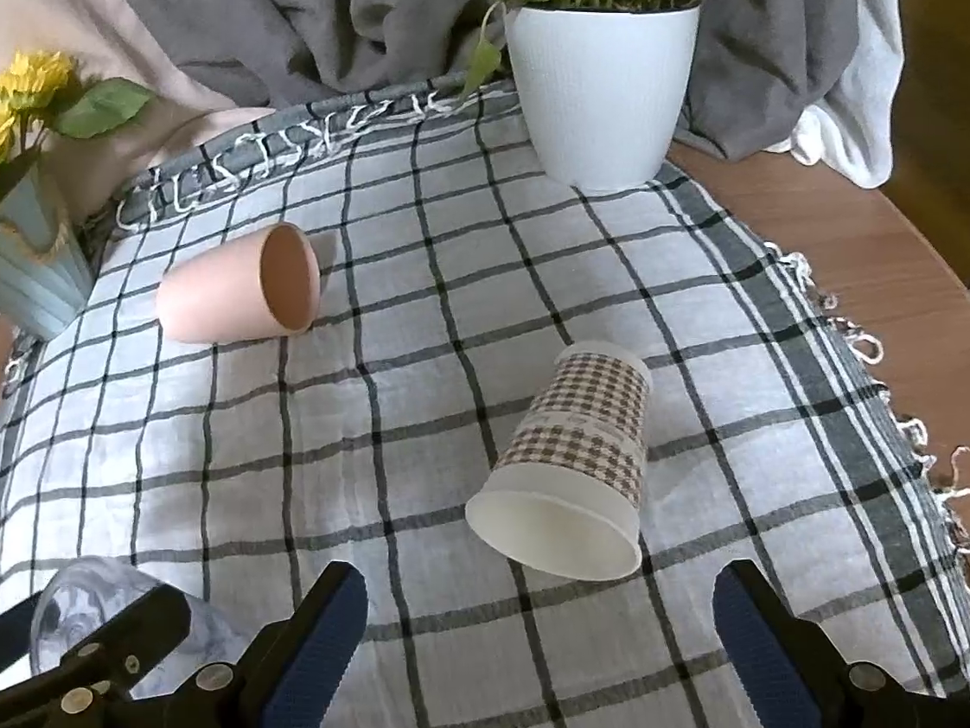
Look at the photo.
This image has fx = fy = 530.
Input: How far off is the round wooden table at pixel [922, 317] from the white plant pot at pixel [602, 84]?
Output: Straight line: 11.2 inches.
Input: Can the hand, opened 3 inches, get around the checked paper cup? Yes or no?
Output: Yes
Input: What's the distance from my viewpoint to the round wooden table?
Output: Roughly 12.5 inches.
